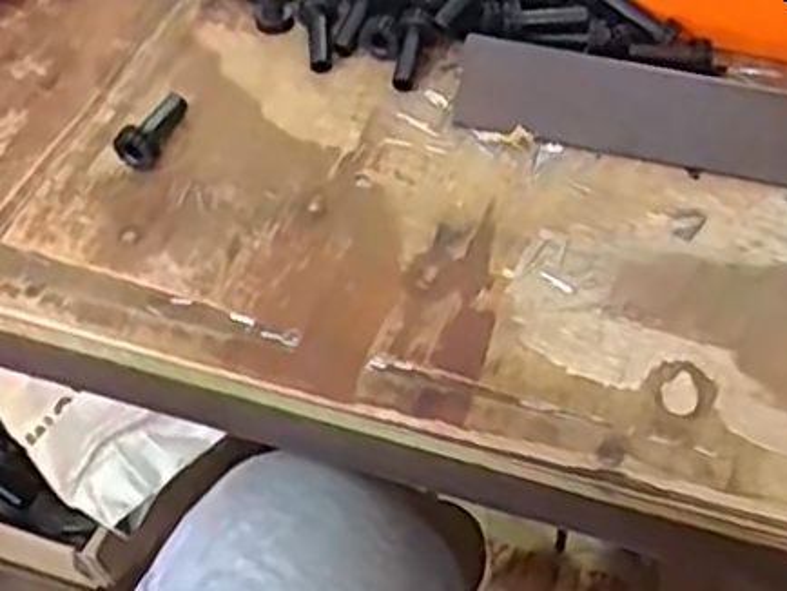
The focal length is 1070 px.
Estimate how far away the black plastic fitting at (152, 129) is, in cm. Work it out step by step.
Edges: (173, 92), (128, 167)
Physical size ≈ 3.7 cm
Size in the image = √((173 - 128)² + (167 - 92)²) = 87 px
Depth = focal length × physical size / size in the image = 1070 × 3.7 / 87 = 45.5 cm
